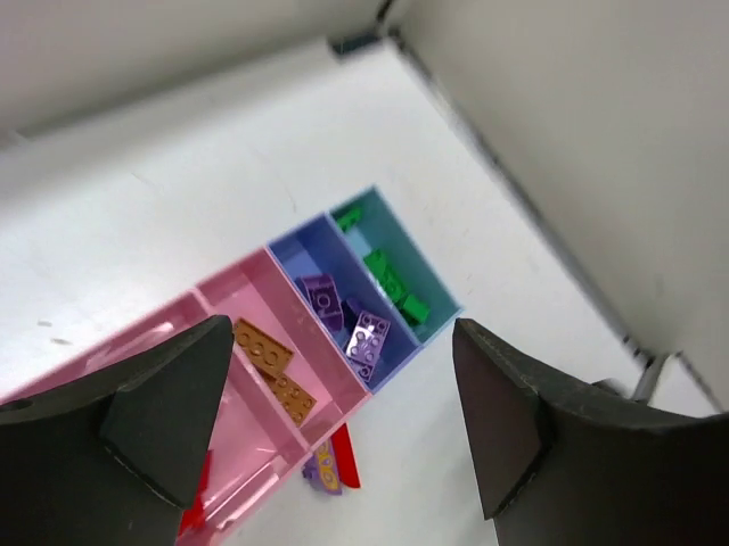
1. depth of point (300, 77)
Estimated at 579 mm.
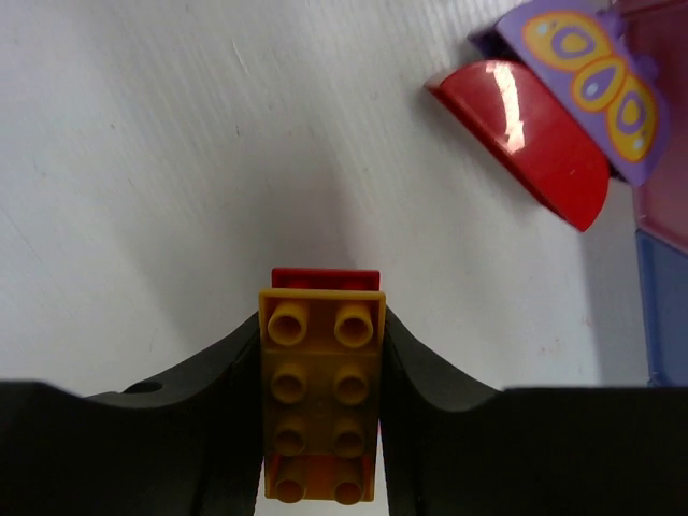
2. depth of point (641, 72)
Estimated at 111 mm.
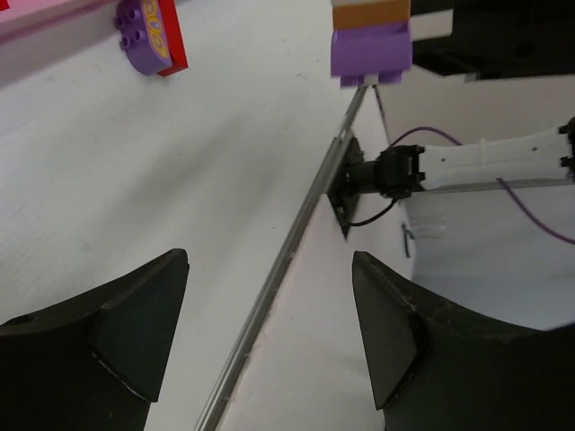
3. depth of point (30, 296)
Estimated at 228 mm.
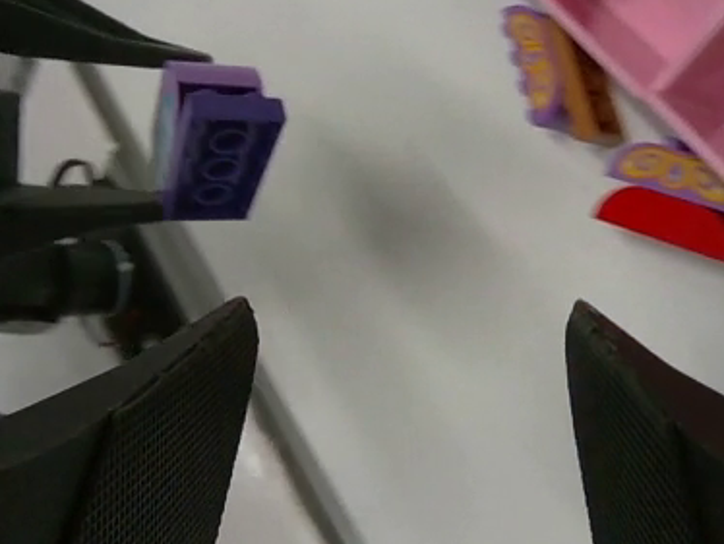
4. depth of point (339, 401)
Estimated at 500 mm.
